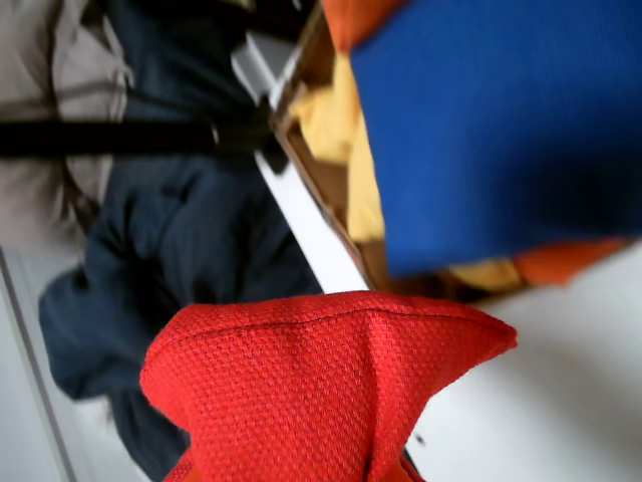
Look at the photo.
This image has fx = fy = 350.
- Point <385, 102> and point <517, 137>: which of them is farther from the lens?
[A] point <385, 102>
[B] point <517, 137>
- [A] point <385, 102>
- Point <371, 24> and point <465, 418>: which of them is farther from the lens?
[A] point <371, 24>
[B] point <465, 418>
- [B] point <465, 418>
- Point <20, 344> and point <8, 27>: which of them is farther from the lens?
[A] point <8, 27>
[B] point <20, 344>
- [B] point <20, 344>
- How far back from the lens is point <64, 223>?
[A] 78.7 centimeters
[B] 124.3 centimeters
- [A] 78.7 centimeters
- How far is point <371, 24> from point <385, 102>? Use cm.
- 2.6 centimeters
- In three-dimensional space, how far apart are point <465, 418> and point <20, 344>?
[A] 209.4 centimeters
[B] 100.1 centimeters
[C] 438.2 centimeters
- [B] 100.1 centimeters
